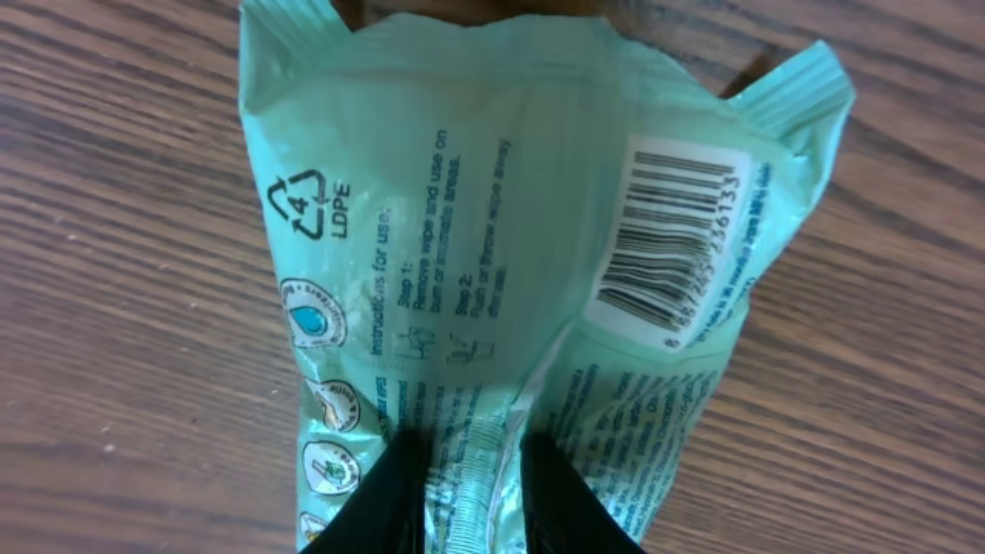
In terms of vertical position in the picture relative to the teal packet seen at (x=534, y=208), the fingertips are further down.
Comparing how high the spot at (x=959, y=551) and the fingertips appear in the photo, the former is lower.
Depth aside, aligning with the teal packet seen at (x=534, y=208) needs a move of 0.7 centimetres right and 4.9 centimetres up.
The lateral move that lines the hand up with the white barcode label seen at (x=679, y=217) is 2.9 centimetres right.
